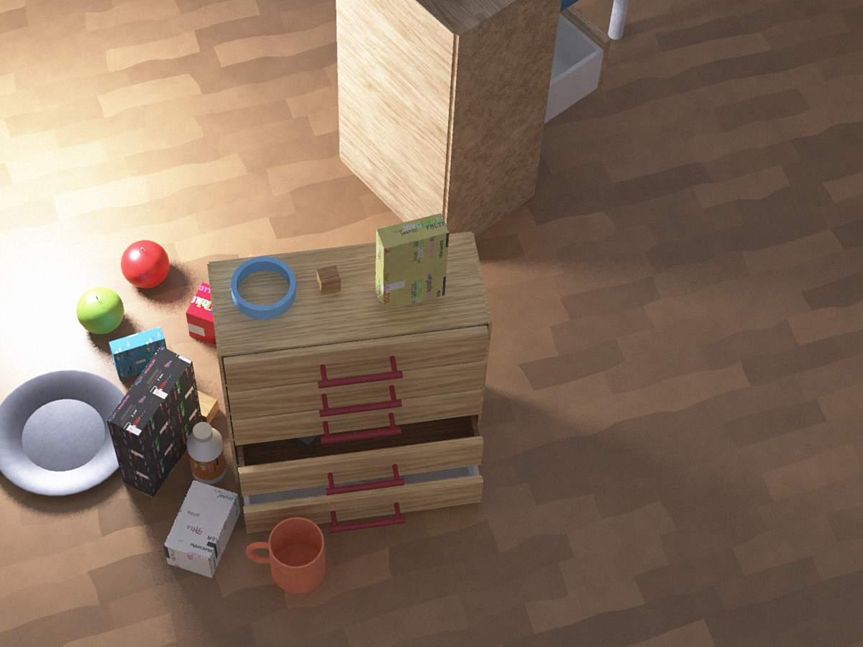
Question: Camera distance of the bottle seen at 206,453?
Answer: 2.66 m.

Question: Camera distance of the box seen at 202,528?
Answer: 2.63 m.

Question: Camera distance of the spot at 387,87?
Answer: 2.77 m.

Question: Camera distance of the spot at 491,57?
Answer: 2.61 m.

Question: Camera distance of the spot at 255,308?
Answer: 2.39 m.

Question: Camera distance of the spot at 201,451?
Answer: 2.66 m.

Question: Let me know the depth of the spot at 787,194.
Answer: 3.09 m.

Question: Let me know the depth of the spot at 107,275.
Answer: 2.95 m.

